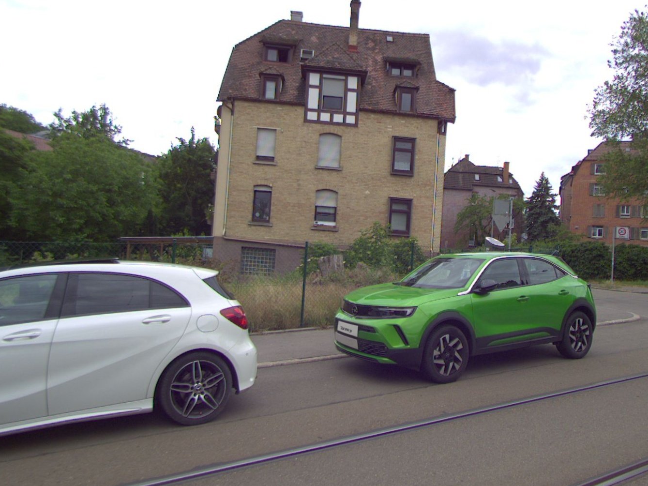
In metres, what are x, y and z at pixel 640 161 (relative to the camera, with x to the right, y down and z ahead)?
(20.55, -5.09, 29.57)

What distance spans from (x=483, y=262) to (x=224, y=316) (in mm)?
3456

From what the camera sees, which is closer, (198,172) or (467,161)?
(198,172)

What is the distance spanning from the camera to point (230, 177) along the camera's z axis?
25.6 meters

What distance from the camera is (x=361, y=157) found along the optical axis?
2570 cm

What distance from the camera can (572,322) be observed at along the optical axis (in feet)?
22.1

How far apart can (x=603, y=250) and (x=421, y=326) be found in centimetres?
2902

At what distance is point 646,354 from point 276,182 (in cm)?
2075

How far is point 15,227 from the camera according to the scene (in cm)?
4954

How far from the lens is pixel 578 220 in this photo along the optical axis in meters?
68.5

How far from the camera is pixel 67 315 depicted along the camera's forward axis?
3995 mm

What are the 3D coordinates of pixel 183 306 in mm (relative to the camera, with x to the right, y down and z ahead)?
(-1271, 550, 4423)

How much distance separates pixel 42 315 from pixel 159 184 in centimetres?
5448

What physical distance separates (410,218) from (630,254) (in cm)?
1426

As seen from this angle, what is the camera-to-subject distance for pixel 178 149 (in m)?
54.9

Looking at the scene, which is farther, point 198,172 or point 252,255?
point 198,172

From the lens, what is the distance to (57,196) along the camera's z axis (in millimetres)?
40085

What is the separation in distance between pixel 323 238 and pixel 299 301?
16.5 m

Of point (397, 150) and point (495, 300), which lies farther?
point (397, 150)

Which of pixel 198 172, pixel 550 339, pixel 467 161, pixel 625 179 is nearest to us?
pixel 550 339

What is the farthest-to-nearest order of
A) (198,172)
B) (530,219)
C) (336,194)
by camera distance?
(530,219) → (198,172) → (336,194)

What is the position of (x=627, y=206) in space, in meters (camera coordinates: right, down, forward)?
(43.65, -5.09, 65.75)

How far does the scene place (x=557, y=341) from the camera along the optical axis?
672 cm
